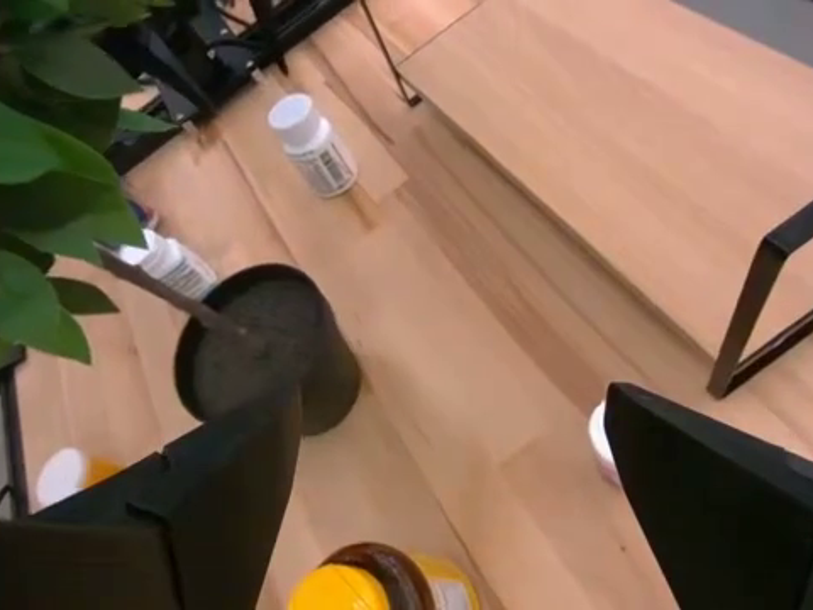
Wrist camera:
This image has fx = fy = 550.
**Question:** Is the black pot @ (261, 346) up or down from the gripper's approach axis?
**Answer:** Down.

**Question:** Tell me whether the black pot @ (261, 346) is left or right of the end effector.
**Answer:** Left.

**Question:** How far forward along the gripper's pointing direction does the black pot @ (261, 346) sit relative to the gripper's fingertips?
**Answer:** About 25.5cm.

